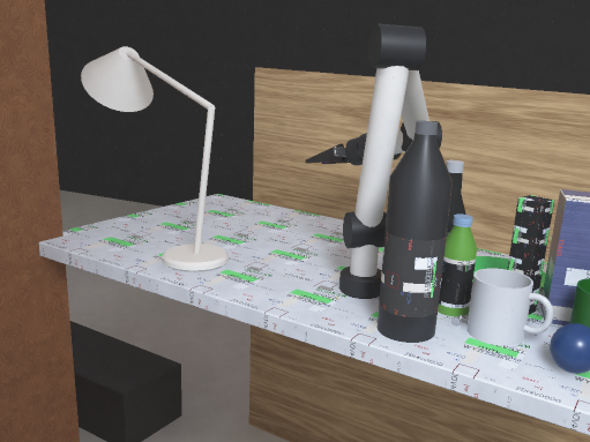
Estimate depth: the bottle at [457, 268]. Round it. -> Approximately 94 cm
How far back from the lens is the spot at [426, 226]? Round it. -> Approximately 82 cm
Depth of the box at [575, 248] from the viewer? Round it. -> Approximately 90 cm
Depth of the spot at [419, 248] from the viewer? Round it. -> Approximately 83 cm
From the camera, how far is the spot at [337, 390]? Round it. -> Approximately 184 cm
Work out how far the spot at [390, 337] is from the camera's viewpoint. Round it. -> Approximately 87 cm
Range to the spot at [587, 356]? Round it. -> Approximately 75 cm
